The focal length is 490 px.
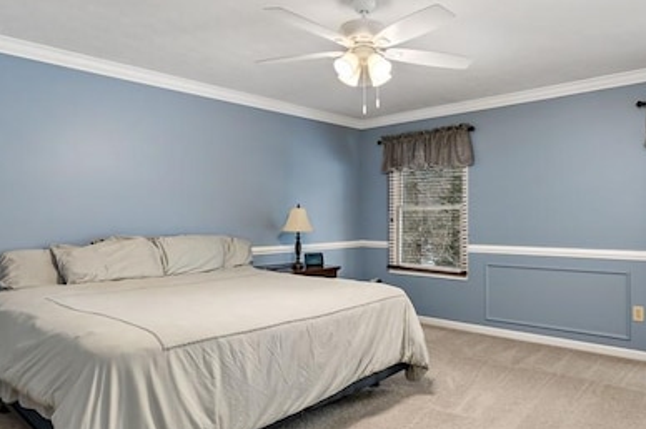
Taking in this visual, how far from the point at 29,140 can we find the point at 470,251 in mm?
3719

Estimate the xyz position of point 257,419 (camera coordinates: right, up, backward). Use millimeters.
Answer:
(-298, -974, -2322)

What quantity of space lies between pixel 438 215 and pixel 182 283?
108 inches

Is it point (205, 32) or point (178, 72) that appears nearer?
point (205, 32)

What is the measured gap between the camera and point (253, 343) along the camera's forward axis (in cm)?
232

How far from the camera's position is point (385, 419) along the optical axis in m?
2.75

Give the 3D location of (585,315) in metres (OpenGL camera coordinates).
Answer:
(2.26, -0.87, -3.89)

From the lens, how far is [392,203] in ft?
18.0

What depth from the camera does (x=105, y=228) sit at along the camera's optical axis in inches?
155

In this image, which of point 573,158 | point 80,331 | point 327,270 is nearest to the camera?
point 80,331

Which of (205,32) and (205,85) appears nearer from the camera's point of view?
(205,32)

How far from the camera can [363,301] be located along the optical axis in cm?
295

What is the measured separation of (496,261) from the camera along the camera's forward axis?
4499mm

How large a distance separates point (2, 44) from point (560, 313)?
4.61m

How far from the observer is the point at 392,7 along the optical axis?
2652 mm

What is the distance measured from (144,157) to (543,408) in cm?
348

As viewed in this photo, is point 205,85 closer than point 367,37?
No

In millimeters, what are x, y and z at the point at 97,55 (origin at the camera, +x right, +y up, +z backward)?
(-1579, 1129, -3779)

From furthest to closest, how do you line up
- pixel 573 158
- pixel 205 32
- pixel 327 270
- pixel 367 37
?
pixel 327 270 → pixel 573 158 → pixel 205 32 → pixel 367 37

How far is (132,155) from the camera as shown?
161 inches

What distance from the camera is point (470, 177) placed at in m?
4.74

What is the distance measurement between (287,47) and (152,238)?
5.99ft

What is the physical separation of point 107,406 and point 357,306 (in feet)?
4.60
